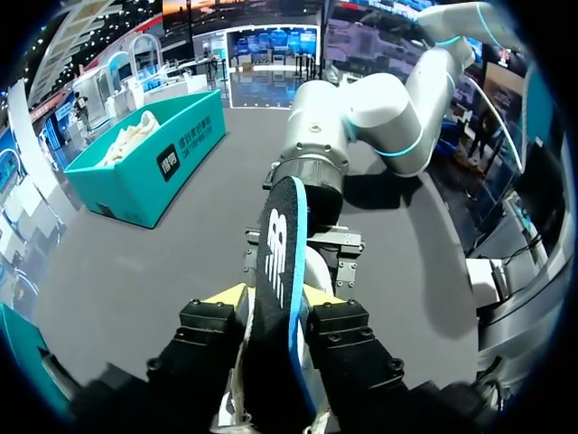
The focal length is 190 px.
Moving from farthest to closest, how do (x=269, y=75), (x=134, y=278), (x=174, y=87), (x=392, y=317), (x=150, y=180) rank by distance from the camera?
(x=269, y=75), (x=174, y=87), (x=150, y=180), (x=134, y=278), (x=392, y=317)

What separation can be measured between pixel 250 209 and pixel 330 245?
6.83 inches

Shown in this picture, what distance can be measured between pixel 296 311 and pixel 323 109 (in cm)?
25.3

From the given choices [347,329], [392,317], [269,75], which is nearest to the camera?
[347,329]

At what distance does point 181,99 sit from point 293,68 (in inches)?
214.15

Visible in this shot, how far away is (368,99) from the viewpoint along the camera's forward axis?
199 mm

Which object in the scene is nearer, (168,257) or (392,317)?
(392,317)

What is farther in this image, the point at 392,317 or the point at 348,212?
the point at 348,212

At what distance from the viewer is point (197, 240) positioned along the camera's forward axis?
0.916 feet

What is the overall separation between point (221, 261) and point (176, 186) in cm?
19.5

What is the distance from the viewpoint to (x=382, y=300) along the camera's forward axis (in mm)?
217

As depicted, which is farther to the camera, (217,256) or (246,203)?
(246,203)

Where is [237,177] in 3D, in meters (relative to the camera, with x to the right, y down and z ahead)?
(-0.092, -0.080, 0.382)

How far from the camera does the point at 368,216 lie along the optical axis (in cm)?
31.6

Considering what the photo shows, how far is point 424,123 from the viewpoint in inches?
8.40

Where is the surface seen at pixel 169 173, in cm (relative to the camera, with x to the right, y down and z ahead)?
(-21.4, -8.2, 31.0)

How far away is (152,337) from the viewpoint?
6.77 inches

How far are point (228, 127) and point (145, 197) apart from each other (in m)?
0.403

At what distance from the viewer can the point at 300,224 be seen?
0.105 metres

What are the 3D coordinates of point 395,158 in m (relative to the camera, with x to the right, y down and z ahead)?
(0.173, -0.089, 0.248)

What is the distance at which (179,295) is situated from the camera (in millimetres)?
220

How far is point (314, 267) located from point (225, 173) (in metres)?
0.325

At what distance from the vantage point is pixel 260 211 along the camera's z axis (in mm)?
322
